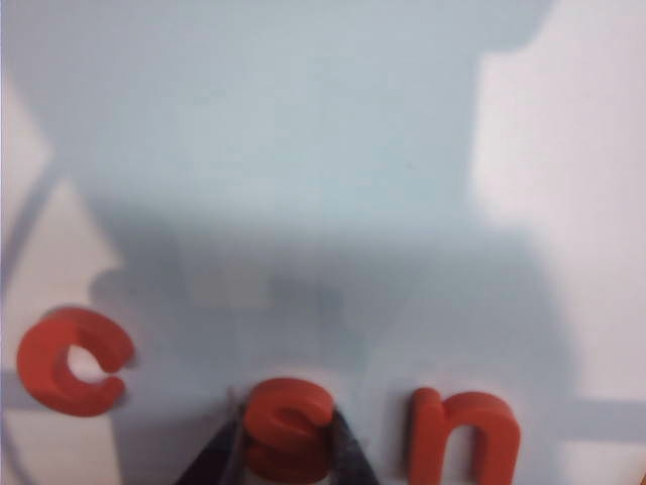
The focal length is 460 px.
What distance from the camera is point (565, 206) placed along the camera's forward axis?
0.09 meters

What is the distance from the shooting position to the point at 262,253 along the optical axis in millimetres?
91

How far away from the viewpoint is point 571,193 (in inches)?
3.30

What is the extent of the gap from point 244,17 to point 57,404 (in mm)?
89

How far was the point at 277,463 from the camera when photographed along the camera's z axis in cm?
9.8

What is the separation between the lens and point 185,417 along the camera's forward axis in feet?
0.34

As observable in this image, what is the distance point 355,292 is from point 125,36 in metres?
0.06

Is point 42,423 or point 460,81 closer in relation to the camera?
point 460,81

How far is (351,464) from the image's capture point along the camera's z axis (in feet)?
0.26

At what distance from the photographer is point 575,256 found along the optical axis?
8.7cm

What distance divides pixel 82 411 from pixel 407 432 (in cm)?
7.1

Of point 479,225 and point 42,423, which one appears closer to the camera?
point 479,225

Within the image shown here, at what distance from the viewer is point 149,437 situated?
107mm

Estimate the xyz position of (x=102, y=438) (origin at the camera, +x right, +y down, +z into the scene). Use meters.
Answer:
(-0.053, 0.046, 0.108)

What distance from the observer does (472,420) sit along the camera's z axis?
0.312 feet

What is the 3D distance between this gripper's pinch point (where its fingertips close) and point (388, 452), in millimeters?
26

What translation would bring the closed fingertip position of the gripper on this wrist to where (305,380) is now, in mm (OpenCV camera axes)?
(4, -7, 3)

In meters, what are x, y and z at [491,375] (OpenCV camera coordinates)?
(0.034, 0.028, 0.096)

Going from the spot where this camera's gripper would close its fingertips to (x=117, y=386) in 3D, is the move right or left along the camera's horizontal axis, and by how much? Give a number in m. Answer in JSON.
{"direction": "left", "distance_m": 0.037}

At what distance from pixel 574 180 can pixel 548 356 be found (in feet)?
0.12

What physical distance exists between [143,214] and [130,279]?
1.4 centimetres

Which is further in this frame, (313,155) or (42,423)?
(42,423)

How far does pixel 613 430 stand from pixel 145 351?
0.10 metres

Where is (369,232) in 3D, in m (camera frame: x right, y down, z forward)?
(0.008, -0.002, 0.088)
